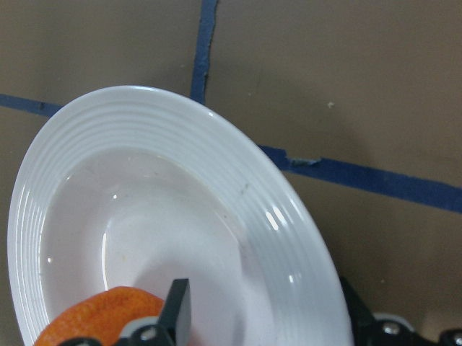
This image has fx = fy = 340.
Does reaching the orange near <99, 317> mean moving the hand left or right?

left

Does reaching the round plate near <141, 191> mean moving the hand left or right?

left

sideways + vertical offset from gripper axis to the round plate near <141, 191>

left: 6.2 cm and up: 4.5 cm

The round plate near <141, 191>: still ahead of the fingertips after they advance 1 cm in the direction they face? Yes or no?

yes

